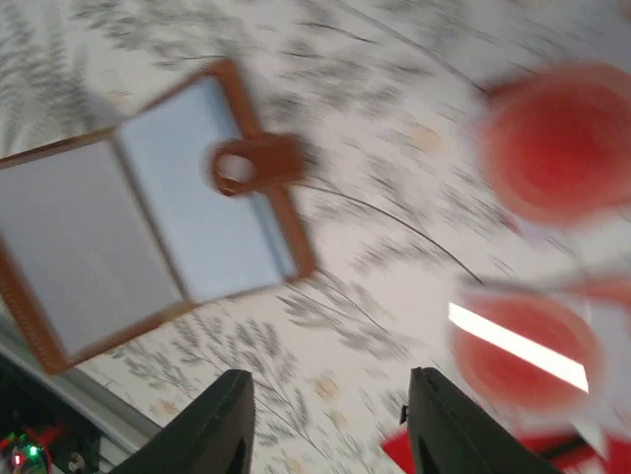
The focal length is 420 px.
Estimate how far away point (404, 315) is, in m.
0.187
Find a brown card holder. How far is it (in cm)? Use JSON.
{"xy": [269, 150], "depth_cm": 16.6}
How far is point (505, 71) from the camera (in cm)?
14.1
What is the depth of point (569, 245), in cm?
15.0
